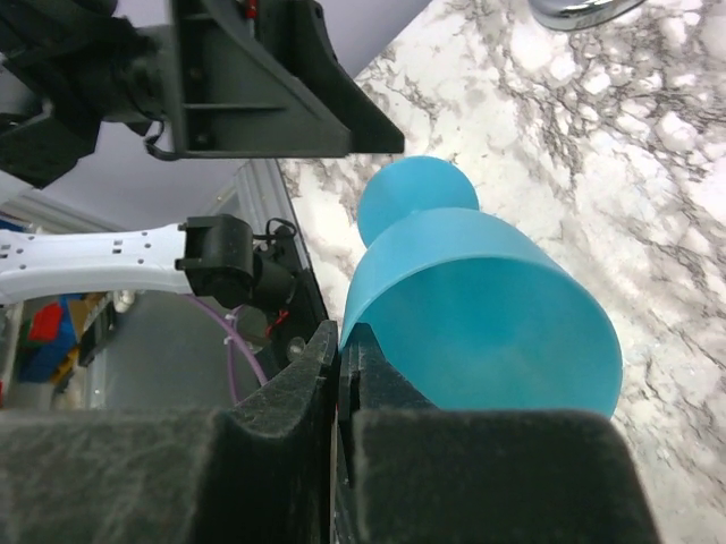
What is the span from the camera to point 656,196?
344 millimetres

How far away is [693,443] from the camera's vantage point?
283 mm

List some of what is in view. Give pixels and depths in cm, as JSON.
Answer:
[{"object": "blue bowl", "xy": [488, 329], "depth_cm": 17.5}]

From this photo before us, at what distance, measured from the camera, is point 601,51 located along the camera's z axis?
1.361 ft

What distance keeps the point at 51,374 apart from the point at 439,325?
267.4cm

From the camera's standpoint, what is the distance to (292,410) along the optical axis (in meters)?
0.077

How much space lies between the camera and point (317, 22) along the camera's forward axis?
29.5 centimetres

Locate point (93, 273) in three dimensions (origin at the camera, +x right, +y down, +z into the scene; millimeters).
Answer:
(-273, 0, 444)

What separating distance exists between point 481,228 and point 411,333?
62 millimetres

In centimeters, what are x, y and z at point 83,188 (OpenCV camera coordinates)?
(-44.4, -13.5, 69.7)

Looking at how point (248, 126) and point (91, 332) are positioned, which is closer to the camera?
point (248, 126)

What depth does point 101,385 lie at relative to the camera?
0.813 m

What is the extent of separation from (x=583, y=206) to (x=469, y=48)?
0.861ft

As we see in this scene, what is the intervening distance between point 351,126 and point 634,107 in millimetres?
257

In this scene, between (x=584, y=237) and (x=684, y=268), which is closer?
(x=684, y=268)

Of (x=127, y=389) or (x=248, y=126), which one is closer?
(x=248, y=126)

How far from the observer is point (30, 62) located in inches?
9.75

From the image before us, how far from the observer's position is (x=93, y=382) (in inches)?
33.04
